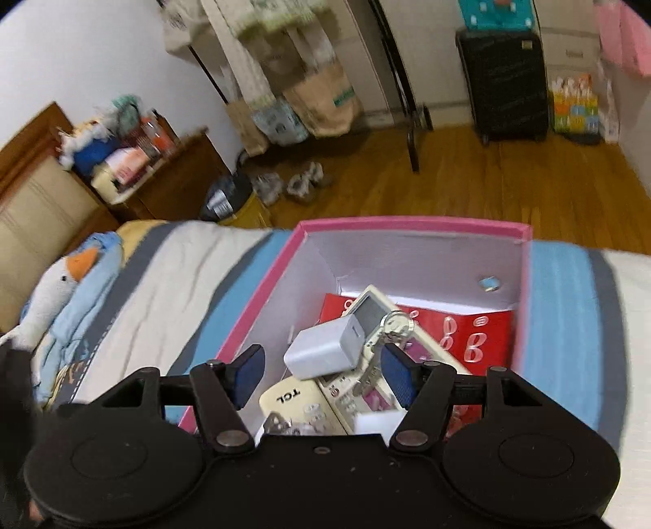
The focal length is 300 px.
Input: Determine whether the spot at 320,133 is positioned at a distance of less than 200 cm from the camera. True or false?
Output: true
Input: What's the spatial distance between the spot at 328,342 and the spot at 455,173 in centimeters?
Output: That's roughly 106.8 cm.
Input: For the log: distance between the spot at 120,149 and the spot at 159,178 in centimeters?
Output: Roughly 20.5 cm.
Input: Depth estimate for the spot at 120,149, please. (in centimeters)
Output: I'd estimate 82.5 cm.
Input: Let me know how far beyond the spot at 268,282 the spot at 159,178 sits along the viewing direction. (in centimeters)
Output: That's about 62.7 cm.
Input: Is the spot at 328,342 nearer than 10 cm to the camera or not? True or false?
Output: false
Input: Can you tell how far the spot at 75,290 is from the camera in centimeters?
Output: Around 59.4 cm.
